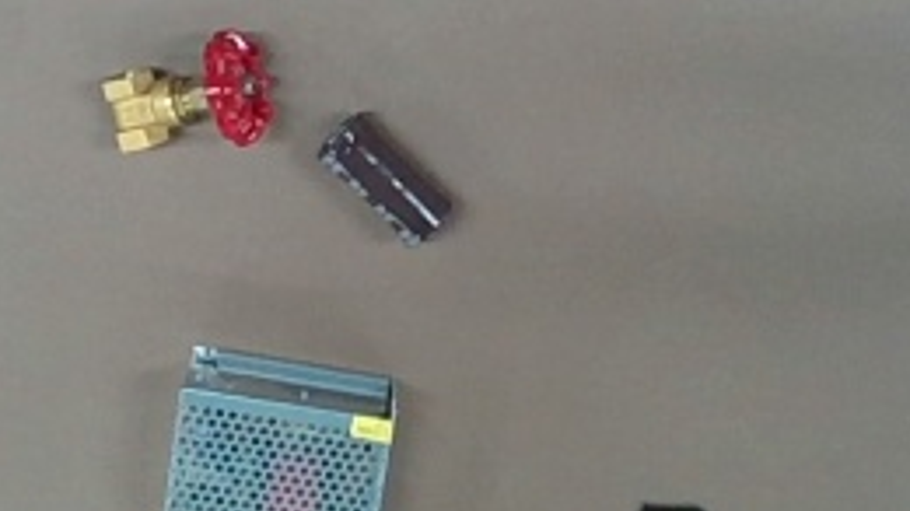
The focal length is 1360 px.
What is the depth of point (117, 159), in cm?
64.4
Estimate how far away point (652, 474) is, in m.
0.655
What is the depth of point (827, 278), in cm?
63.7
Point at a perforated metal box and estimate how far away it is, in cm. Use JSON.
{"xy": [281, 439], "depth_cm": 62.4}
